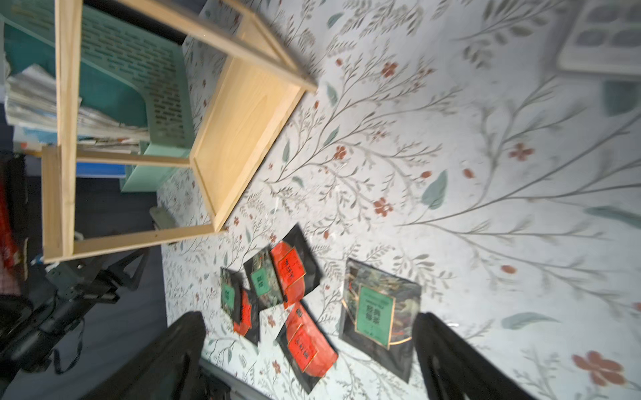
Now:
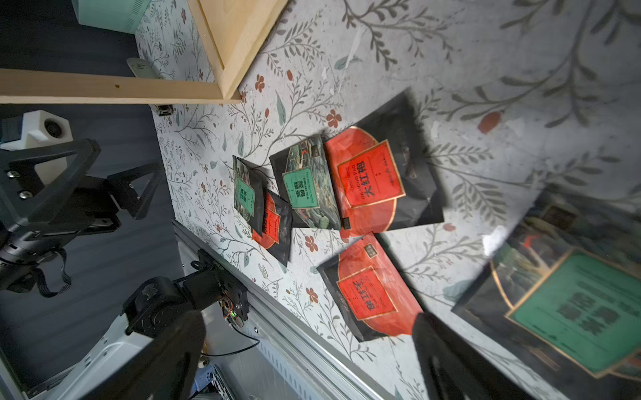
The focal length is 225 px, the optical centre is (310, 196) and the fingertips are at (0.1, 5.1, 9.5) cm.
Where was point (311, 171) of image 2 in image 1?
[264, 269]
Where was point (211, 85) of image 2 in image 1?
[207, 225]
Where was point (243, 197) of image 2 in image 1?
[227, 296]
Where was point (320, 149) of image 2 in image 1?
[267, 255]
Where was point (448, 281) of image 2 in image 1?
[335, 320]
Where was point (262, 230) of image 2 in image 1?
[240, 320]
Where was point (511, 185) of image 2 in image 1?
[339, 260]
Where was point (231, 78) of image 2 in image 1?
[220, 219]
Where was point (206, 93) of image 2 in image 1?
[204, 230]
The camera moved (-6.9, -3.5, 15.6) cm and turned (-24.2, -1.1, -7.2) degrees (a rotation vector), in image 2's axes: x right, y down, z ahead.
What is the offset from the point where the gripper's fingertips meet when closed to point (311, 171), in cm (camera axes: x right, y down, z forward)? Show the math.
Match in image 1: (264, 269)
Lens distortion: small
Without the rotation = (264, 269) rotated by (24.2, 1.1, 7.2) degrees = (268, 166)
Disparity in x = 268 - 311 = -43 px
Pixels from centre = 268 - 310 = -42 px
Depth = (focal length × move right - pixels from centre × move ahead) / disparity = (225 × (-6.9) - (-42) × 15.6) / (-43) = (-1552.5 - (-655.2)) / (-43) = -897.3 / (-43) = 20.9 cm
Right of the camera ≈ 0.0 cm
Down from the camera ≈ -2.1 cm
Offset = (right, down, depth) - fingertips = (0.0, -2.1, 20.9) - (0.1, 5.1, 9.5) = (-0.1, -7.2, 11.4) cm
Would closing now pinch that exact spot? no
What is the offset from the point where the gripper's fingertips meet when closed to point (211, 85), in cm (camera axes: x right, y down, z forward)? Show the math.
Match in image 1: (207, 225)
Lens distortion: small, but non-square pixels can throw off triangulation
Depth ≈ 24.9 cm
Right of the camera ≈ -11.0 cm
Down from the camera ≈ -11.5 cm
Offset = (right, down, depth) - fingertips = (-11.0, -11.5, 24.9) - (0.1, 5.1, 9.5) = (-11.1, -16.6, 15.4) cm
Would closing now pinch that exact spot? no
